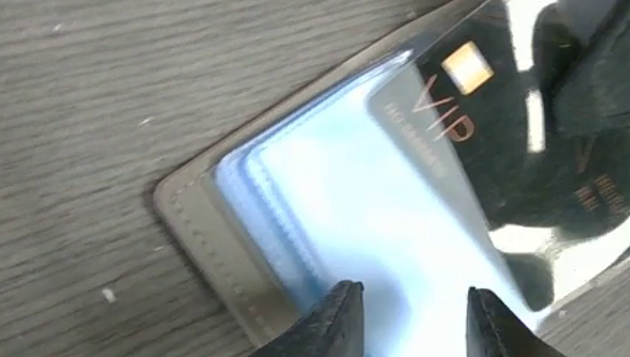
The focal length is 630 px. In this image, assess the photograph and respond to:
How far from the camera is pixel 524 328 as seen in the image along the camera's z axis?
0.106 meters

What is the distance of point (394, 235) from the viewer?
6.52 inches

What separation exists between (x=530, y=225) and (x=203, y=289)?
96 millimetres

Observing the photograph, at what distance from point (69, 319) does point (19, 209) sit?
0.024 metres

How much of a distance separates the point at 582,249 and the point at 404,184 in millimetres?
67

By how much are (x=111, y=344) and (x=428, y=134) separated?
92 mm

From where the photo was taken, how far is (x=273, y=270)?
0.505 ft

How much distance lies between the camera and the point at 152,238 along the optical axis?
0.142 metres

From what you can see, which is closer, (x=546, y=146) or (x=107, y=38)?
(x=107, y=38)

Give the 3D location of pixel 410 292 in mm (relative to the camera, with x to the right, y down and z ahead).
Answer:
(26, 31, 167)

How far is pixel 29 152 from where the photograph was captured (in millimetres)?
132

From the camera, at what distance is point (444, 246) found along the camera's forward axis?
0.562ft

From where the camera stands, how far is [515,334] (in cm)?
10.3

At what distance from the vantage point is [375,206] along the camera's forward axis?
6.44 inches

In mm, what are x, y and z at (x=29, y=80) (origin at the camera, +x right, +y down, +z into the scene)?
(-53, -18, 132)

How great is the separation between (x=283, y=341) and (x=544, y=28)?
0.124 metres

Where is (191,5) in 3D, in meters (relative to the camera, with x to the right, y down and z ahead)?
(-0.026, -0.037, 0.147)

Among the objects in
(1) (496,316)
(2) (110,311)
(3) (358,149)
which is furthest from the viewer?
(3) (358,149)

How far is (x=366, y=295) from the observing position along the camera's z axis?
0.531ft

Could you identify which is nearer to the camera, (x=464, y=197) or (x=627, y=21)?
(x=627, y=21)

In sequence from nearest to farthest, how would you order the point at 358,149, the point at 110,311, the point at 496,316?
the point at 496,316 → the point at 110,311 → the point at 358,149

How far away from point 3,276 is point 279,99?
6.8 centimetres

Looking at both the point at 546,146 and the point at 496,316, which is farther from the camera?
the point at 546,146
